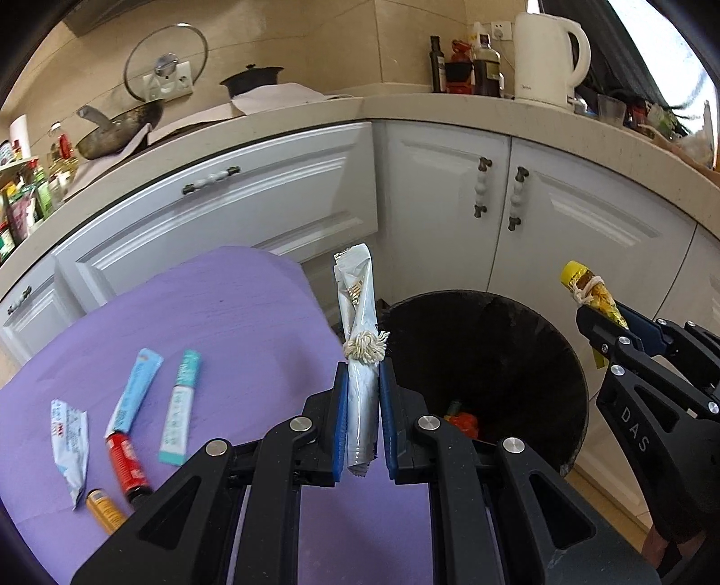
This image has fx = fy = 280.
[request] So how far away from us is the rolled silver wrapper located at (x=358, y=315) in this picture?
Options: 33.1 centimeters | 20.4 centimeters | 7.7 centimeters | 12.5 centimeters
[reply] 12.5 centimeters
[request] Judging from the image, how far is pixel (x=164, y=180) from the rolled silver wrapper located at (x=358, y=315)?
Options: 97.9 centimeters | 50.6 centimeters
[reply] 50.6 centimeters
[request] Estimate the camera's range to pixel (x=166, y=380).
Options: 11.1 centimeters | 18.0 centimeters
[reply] 18.0 centimeters
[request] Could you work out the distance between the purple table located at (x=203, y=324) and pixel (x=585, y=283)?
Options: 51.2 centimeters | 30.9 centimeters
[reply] 30.9 centimeters
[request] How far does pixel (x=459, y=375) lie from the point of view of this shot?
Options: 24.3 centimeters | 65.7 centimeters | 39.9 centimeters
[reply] 39.9 centimeters
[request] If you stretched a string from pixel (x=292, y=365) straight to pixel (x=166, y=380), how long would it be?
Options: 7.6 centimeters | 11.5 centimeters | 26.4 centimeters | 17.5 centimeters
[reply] 11.5 centimeters
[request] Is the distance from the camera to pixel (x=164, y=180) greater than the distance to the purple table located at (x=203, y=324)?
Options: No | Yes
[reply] Yes
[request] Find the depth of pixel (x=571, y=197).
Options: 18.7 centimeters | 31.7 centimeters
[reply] 31.7 centimeters
